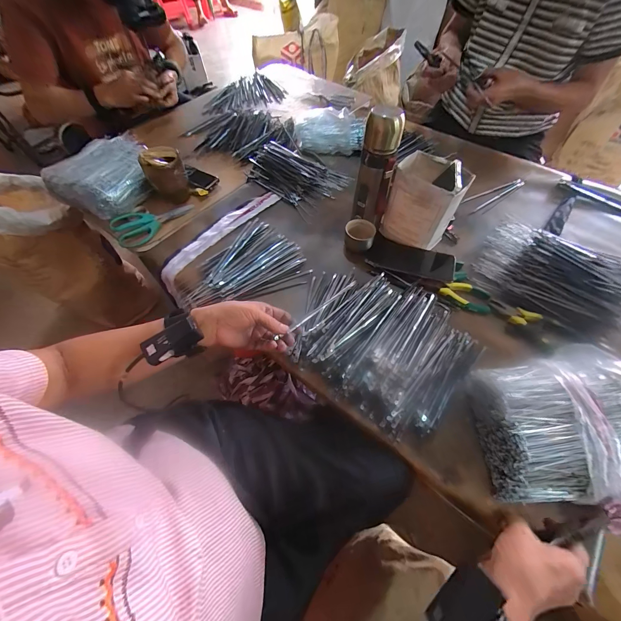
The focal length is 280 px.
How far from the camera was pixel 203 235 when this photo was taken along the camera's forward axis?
627 mm

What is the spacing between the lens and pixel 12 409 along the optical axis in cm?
21.3

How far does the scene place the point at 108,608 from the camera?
6.98 inches

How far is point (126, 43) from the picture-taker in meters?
0.77

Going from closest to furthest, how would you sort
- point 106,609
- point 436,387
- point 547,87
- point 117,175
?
point 106,609
point 436,387
point 117,175
point 547,87

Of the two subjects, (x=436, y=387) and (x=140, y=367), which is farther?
(x=436, y=387)

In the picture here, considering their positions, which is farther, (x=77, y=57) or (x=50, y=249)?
(x=50, y=249)

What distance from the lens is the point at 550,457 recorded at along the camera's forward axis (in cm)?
34.8

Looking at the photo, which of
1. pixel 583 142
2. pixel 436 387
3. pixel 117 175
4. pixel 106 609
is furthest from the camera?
pixel 583 142

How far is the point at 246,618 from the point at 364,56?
6.173 ft

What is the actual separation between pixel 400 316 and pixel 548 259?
0.991 feet

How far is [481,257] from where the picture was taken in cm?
58.4

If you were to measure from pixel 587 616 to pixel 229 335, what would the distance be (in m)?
1.01

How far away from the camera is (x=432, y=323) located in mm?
496

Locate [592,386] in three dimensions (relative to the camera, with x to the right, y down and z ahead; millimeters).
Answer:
(381, 103, 379)

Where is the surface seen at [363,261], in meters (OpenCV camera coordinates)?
(0.115, -0.106, 0.602)

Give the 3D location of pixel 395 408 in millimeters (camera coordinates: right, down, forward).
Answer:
(123, 141, 406)

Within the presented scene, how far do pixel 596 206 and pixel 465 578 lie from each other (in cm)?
88.6

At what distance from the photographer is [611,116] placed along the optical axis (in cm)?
146.6

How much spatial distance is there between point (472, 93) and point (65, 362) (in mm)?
1012

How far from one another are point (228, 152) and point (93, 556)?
86.1 centimetres

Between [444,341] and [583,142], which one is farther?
[583,142]

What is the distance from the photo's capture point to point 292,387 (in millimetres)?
930
